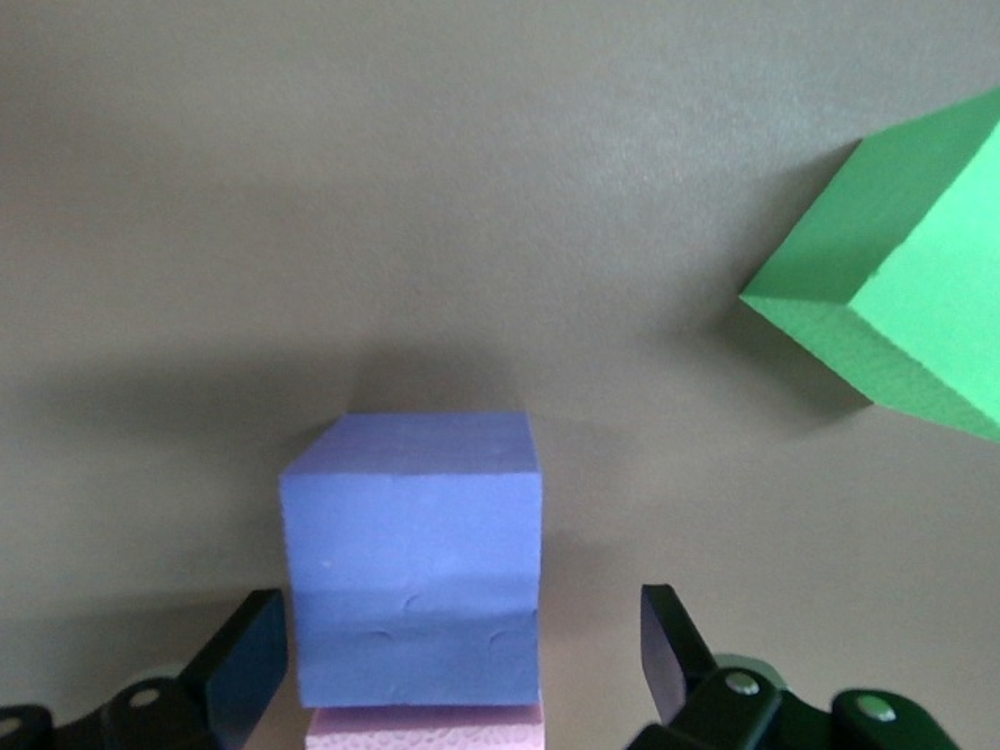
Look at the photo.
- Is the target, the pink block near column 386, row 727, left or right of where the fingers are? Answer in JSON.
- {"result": "left"}
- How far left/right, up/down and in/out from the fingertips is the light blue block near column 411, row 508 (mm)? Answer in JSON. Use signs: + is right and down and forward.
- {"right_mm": -9, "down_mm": -35, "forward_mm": -29}
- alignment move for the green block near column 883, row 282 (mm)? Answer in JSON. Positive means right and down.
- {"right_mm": 95, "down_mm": -84}
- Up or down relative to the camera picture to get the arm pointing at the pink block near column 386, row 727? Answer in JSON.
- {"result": "down"}
